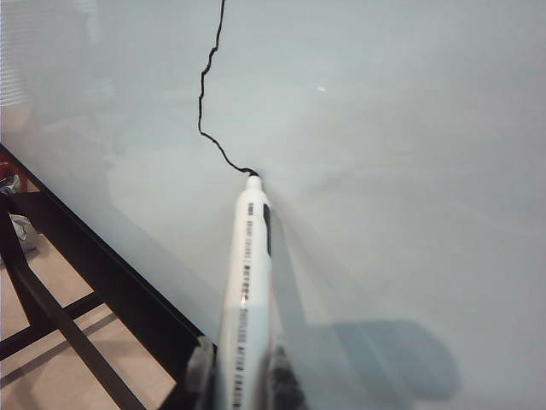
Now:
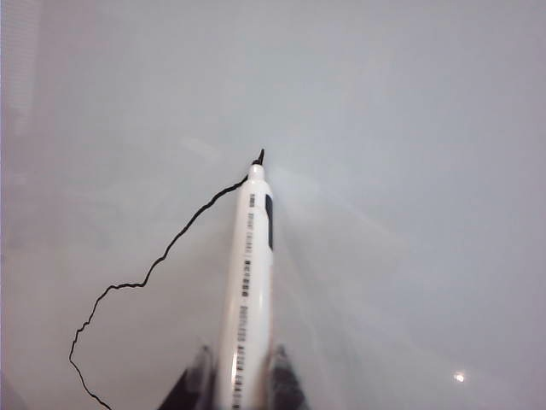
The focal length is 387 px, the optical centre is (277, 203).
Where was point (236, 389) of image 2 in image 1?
moved
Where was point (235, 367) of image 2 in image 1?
moved
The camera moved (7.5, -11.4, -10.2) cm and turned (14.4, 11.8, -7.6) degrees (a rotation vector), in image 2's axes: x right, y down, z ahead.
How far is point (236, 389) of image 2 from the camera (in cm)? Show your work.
Match in image 1: it moved, so can't triangulate
Depth by eye ≈ 8.1 cm
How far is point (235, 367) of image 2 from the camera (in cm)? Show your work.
Match in image 1: it moved, so can't triangulate
Depth by eye ≈ 8.6 cm
